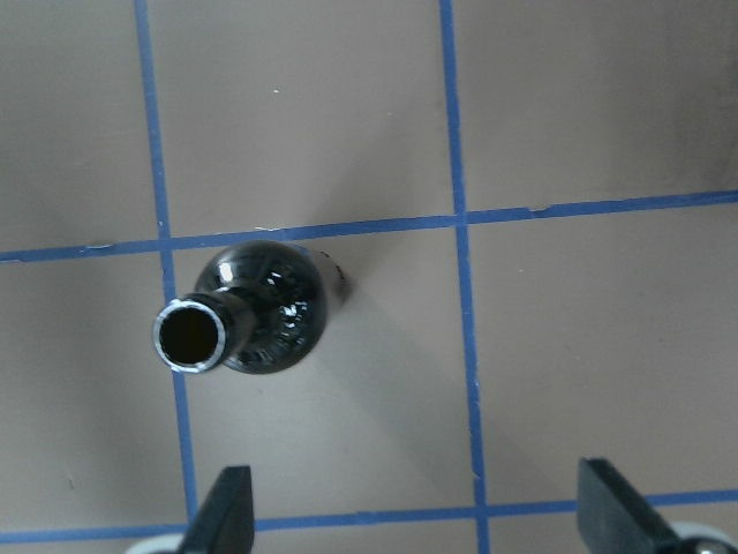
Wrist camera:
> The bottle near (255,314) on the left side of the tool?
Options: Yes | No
Yes
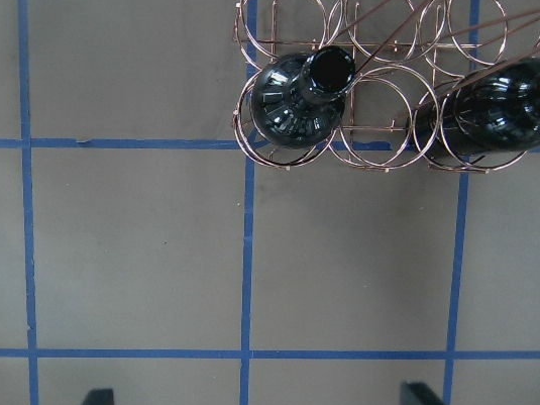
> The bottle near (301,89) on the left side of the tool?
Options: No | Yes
No
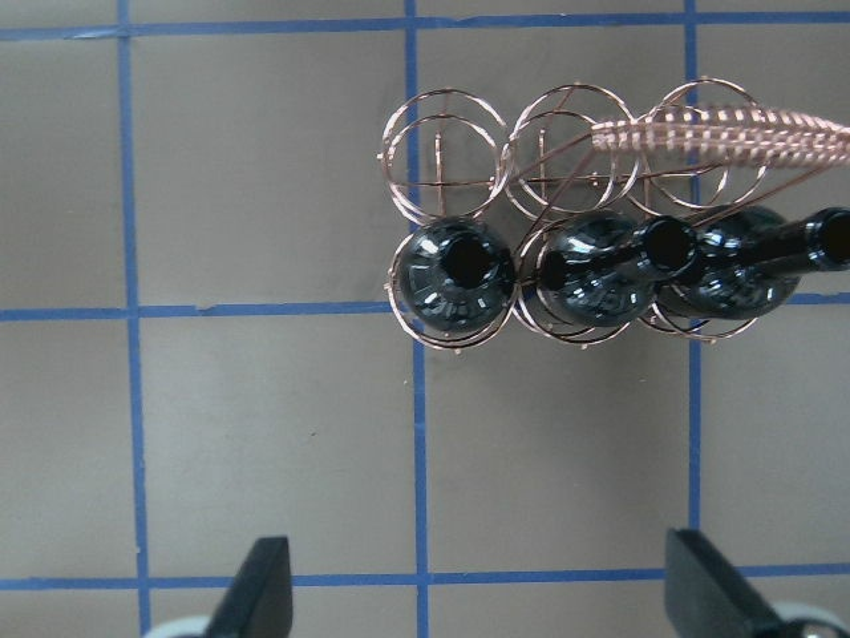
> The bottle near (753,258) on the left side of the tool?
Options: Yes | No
No
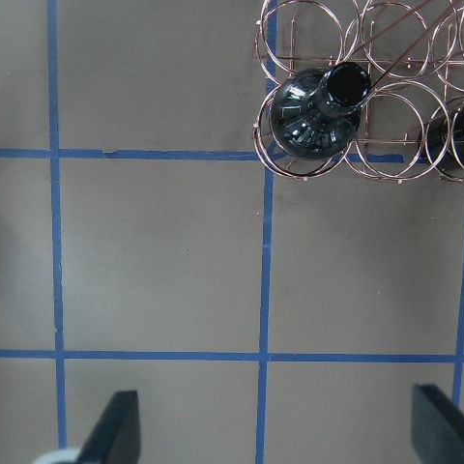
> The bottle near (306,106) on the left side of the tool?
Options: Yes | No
No
